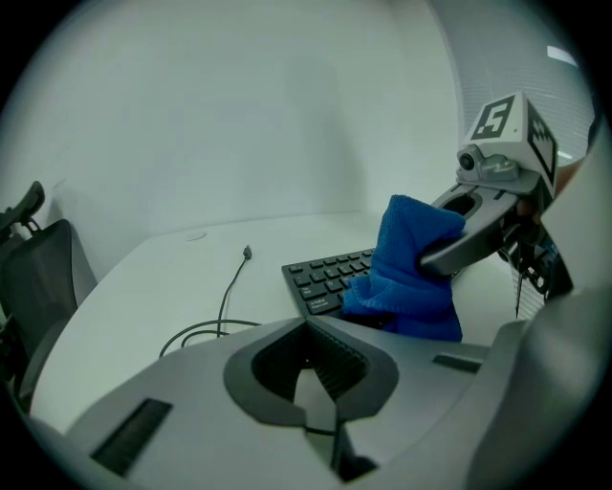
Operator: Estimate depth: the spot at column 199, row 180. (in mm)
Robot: 298 millimeters.
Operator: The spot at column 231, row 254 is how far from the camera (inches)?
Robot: 9.6 inches.
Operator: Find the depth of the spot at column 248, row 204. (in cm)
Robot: 37.9 centimeters.
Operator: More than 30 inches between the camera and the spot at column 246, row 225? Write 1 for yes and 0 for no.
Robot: 0
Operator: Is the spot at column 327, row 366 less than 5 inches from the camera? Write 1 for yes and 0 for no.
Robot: 1
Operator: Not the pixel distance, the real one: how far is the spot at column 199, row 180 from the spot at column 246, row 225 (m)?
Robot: 0.172 meters.
